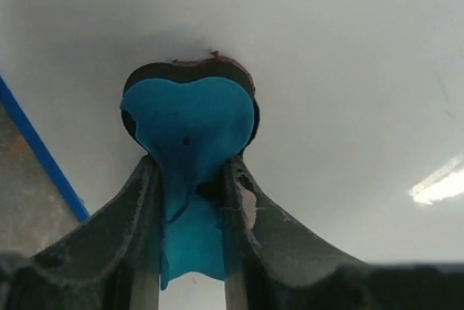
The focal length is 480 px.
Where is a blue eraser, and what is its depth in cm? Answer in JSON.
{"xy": [189, 114], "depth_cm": 13.0}
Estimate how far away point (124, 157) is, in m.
0.161
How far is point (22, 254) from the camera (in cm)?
19.6
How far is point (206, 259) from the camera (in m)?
0.144
